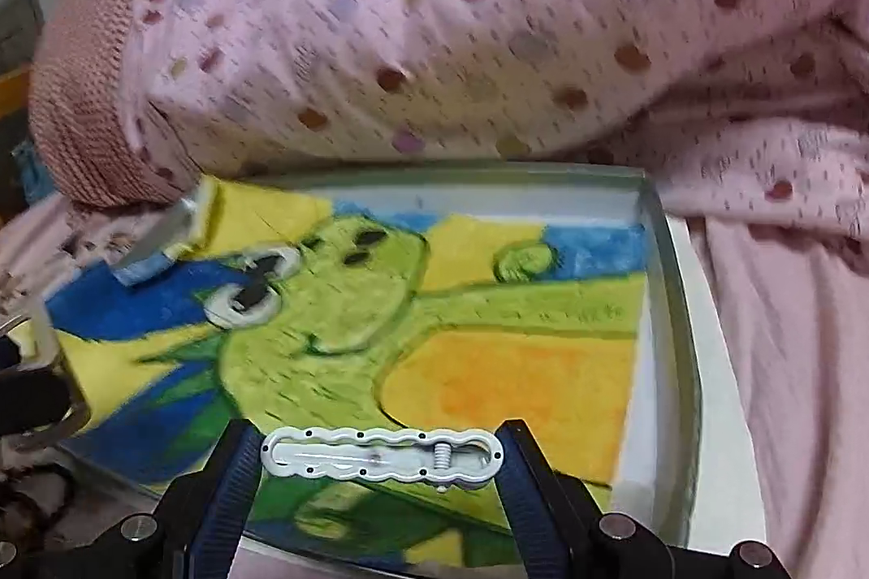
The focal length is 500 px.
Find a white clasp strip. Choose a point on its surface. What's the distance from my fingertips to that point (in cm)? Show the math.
Where the fingertips would meet: at (379, 441), depth ≈ 12.9 cm
White clasp strip: at (414, 456), depth ≈ 10.7 cm
Ahead = object depth − fingertip depth = 10.7 − 12.9 = -2.2 cm
Right of the fingertips ≈ 0.8 cm
Down from the fingertips ≈ -0.2 cm
Distance = √(ahead² + right² + down²) = √((-2.2)² + 0.8² + (-0.2)²) = 2.3 cm
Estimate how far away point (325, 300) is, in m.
0.288
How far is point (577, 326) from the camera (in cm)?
22.7
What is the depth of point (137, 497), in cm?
20.1
